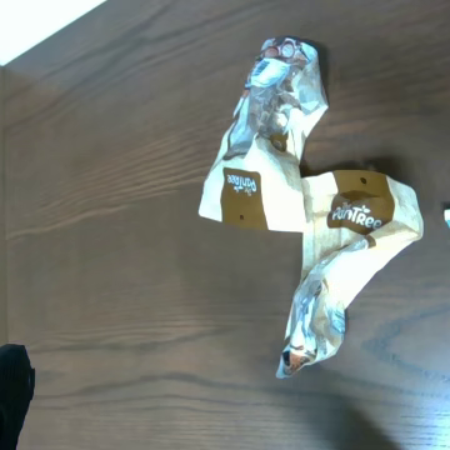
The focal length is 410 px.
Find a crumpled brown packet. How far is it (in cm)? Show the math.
Pixel: (250, 194)
Endpoints: (249, 227), (287, 38)
Span in the image = sqrt((287 - 249)^2 + (227 - 38)^2) = 193 px
Actual span: about 22.0 cm
Depth = focal length * actual span / span in the image = 410 * 22.0 / 193 = 46.7 cm
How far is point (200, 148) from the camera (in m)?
0.53
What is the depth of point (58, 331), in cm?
62.1
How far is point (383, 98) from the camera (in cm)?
42.2
